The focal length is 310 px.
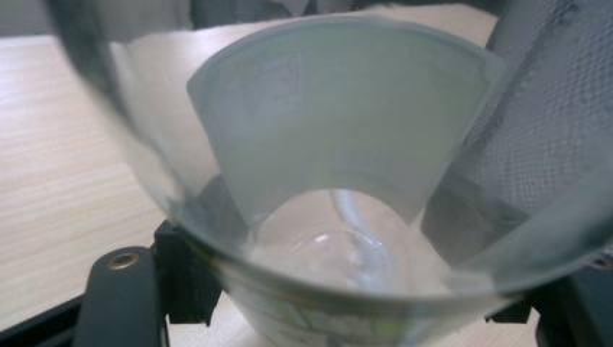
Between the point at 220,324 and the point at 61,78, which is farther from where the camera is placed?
the point at 61,78

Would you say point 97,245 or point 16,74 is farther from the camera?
point 16,74

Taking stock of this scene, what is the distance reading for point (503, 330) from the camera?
0.551 feet

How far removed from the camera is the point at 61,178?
0.661 feet

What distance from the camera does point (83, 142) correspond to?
22.6cm

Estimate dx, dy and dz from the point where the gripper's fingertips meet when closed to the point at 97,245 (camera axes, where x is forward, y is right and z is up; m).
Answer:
(0.060, -0.126, -0.032)

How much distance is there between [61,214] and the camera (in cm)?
18.4

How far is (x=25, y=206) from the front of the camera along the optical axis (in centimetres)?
18.5

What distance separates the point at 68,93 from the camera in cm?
26.3

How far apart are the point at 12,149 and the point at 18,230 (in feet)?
0.25

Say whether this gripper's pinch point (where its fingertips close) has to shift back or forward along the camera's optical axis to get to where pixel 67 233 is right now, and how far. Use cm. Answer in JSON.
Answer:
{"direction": "forward", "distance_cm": 6.3}

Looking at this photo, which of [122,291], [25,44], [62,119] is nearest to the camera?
[122,291]

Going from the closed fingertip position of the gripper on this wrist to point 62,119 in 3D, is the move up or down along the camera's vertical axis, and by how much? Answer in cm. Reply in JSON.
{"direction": "up", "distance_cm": 5.0}

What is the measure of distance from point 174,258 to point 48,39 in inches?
14.87

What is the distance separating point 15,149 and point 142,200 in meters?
0.10

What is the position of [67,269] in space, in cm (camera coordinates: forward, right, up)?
(16.2, -12.5, -5.0)

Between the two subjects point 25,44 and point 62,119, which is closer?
point 62,119

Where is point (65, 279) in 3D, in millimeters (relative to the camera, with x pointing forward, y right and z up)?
(158, -123, -54)

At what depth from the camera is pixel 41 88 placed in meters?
0.26

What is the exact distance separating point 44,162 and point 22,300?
0.10m

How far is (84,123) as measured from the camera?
0.24 meters

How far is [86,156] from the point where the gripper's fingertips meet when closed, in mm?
194

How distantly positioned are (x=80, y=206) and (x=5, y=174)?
0.06 metres

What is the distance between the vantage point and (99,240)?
0.17 m

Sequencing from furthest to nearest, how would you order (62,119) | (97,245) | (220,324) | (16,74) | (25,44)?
1. (25,44)
2. (16,74)
3. (62,119)
4. (97,245)
5. (220,324)

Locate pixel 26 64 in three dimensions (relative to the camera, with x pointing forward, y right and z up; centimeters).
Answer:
(28.5, -25.6, 10.0)

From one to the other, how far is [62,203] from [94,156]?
41 millimetres
